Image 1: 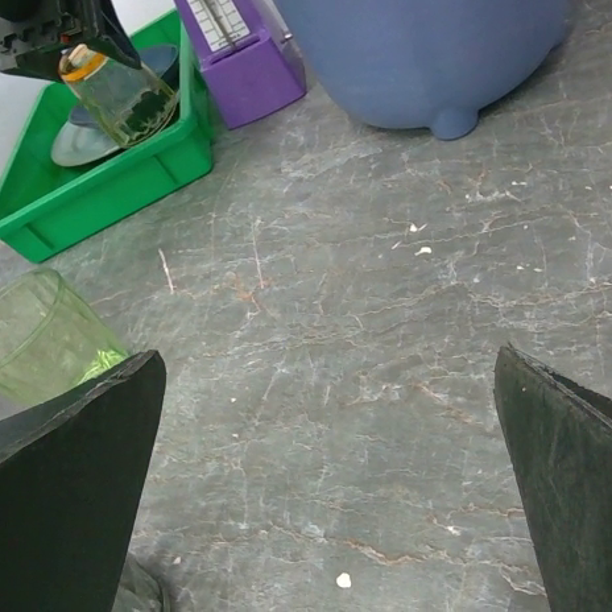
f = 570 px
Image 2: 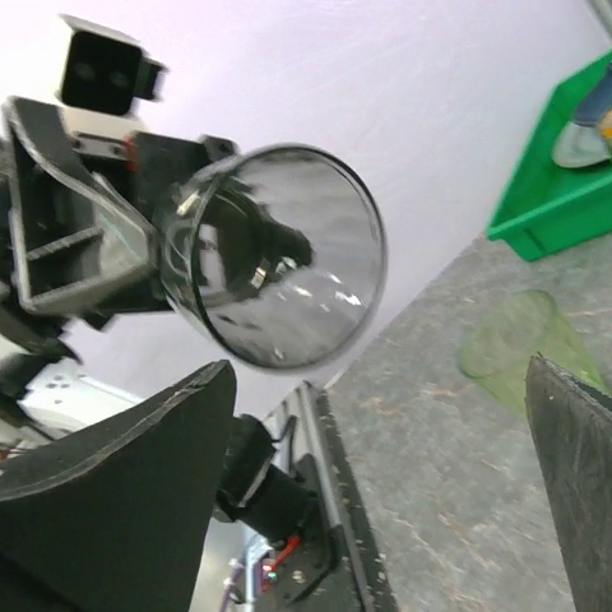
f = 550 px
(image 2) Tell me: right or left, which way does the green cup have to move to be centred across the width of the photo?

left

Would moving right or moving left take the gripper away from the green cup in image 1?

right

